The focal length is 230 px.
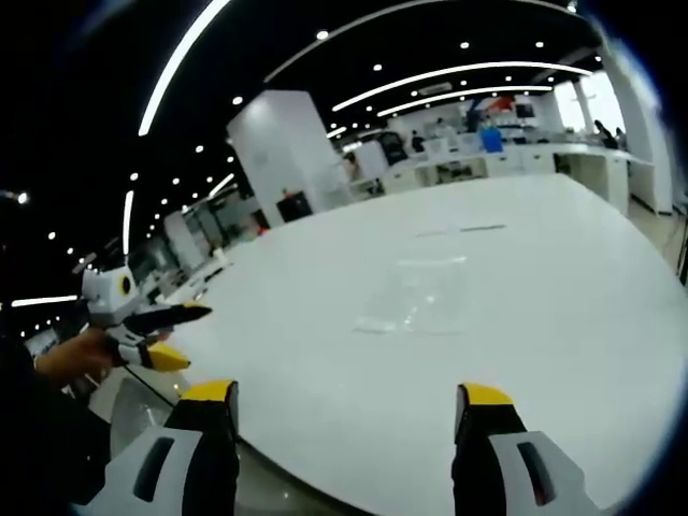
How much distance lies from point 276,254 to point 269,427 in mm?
839

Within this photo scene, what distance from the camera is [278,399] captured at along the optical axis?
0.277m

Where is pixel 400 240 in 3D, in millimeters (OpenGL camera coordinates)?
(154, 84, -620)

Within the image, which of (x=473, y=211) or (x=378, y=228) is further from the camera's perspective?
(x=378, y=228)

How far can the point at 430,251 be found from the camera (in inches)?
19.69

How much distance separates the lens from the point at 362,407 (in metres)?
0.229

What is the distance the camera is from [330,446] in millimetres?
192

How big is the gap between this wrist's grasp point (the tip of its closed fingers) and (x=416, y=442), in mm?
134

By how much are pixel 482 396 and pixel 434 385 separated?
16.6 cm

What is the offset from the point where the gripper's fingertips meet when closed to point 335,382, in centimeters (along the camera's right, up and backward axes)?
(-2.4, -9.5, -15.1)

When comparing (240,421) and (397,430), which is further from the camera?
(240,421)

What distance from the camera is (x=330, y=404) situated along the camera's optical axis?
24.7cm

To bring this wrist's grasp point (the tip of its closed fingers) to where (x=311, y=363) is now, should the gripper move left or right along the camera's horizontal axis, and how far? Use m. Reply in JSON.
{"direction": "left", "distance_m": 0.064}

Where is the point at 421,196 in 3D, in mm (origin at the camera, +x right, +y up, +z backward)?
(364, 351, -996)

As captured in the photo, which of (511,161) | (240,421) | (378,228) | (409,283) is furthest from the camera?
(511,161)

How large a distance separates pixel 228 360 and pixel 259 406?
0.174m

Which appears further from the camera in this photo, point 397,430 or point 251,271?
point 251,271

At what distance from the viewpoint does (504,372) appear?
0.188m

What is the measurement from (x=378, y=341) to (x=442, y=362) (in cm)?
10.4

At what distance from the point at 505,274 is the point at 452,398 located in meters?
0.245

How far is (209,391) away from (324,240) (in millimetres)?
852

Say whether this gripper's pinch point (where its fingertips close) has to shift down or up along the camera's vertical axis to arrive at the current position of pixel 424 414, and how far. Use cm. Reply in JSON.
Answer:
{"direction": "down", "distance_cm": 9.6}

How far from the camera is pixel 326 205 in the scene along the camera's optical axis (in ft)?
8.260

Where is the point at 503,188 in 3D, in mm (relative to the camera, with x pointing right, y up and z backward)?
(639, 329, -710)

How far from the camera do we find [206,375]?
1.218 feet

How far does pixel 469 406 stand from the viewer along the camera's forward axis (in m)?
0.071

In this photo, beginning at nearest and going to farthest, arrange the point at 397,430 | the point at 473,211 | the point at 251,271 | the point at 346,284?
the point at 397,430, the point at 346,284, the point at 473,211, the point at 251,271
